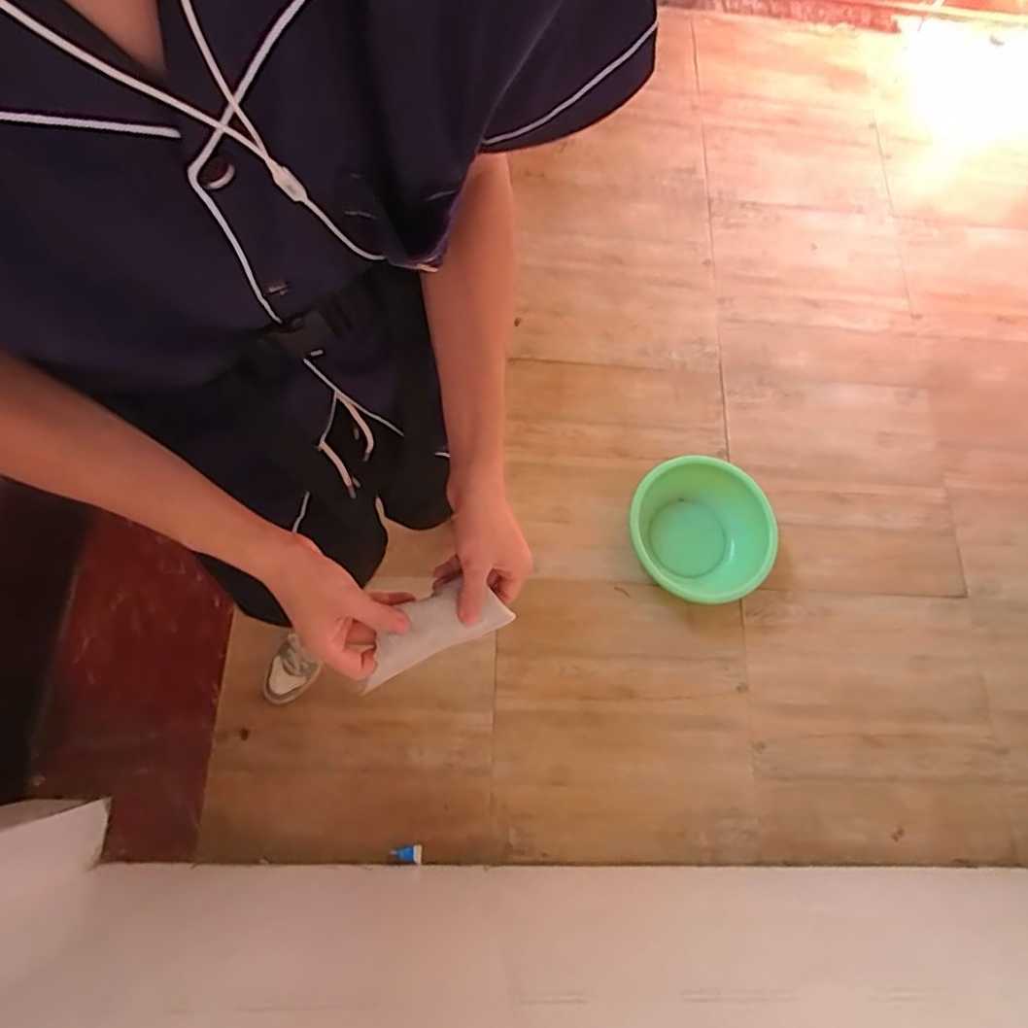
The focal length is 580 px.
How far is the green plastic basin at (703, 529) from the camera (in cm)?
137.8
